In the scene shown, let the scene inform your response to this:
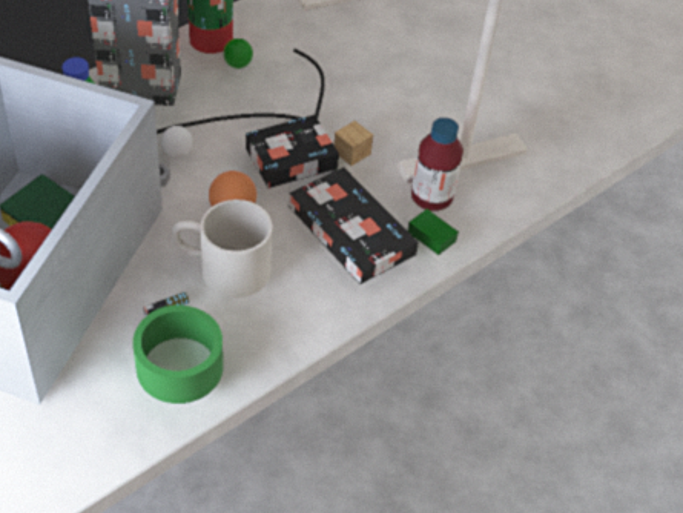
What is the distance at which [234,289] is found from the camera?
1.250 meters

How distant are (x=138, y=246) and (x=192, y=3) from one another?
0.366m

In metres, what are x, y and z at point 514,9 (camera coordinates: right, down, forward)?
(0.240, -0.343, 1.627)

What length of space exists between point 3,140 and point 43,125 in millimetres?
59

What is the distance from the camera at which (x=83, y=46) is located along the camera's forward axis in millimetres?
1777

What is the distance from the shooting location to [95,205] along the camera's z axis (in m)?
1.140

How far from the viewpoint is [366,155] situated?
4.646 feet

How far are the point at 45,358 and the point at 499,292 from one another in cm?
134.5

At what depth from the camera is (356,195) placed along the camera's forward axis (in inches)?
52.83

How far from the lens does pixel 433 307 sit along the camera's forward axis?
2286 mm

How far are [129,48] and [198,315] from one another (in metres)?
0.395

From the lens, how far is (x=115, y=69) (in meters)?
1.415

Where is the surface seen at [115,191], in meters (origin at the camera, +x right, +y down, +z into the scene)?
(-0.237, -0.069, 1.181)

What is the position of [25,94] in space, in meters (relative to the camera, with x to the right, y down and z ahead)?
(-0.354, -0.182, 1.256)

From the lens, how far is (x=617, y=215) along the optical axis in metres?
2.484

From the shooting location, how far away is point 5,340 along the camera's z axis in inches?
42.36
